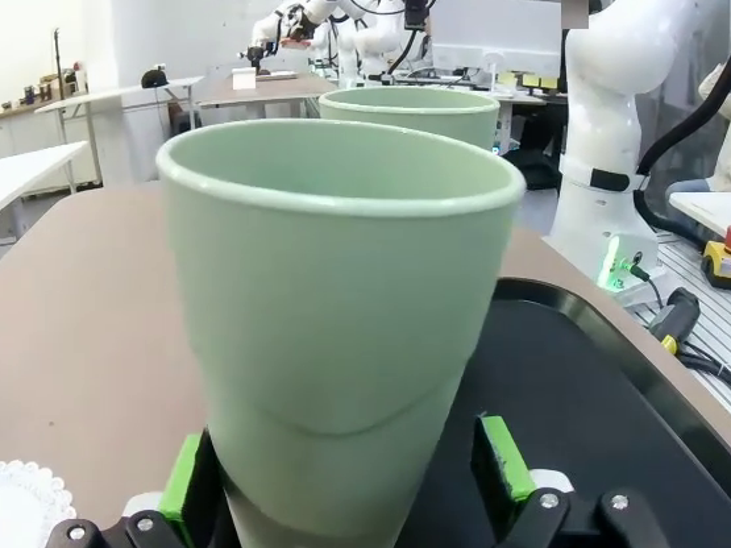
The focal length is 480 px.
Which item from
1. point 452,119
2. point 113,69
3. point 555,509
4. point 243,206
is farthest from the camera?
point 113,69

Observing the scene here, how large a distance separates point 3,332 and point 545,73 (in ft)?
7.053

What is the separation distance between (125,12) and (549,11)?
10.355ft

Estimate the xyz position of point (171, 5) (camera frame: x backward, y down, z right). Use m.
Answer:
(-3.564, -2.413, -1.712)

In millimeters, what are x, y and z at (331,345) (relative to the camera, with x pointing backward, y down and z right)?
(-75, 11, -5)

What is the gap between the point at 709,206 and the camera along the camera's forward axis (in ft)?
2.675

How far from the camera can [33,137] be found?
329.3cm

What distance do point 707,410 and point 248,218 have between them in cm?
30.2

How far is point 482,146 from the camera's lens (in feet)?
0.667

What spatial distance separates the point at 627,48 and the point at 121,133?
11.586ft

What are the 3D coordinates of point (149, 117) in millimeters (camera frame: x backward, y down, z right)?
(-3442, -1267, -1732)

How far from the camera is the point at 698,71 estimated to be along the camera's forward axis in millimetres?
2295

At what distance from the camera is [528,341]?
311mm

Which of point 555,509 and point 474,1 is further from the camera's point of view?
point 474,1

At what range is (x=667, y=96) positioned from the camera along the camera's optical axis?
2.613 metres

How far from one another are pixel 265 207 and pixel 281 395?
0.118ft

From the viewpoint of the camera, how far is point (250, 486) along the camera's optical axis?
0.107m

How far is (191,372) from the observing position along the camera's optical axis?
285 millimetres

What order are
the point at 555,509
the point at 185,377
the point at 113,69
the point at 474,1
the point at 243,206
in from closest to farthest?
the point at 243,206
the point at 555,509
the point at 185,377
the point at 474,1
the point at 113,69

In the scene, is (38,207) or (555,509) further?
(38,207)

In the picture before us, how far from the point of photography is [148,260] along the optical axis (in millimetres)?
428

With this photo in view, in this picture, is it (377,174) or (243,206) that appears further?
(377,174)

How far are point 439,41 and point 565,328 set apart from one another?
1.992 meters
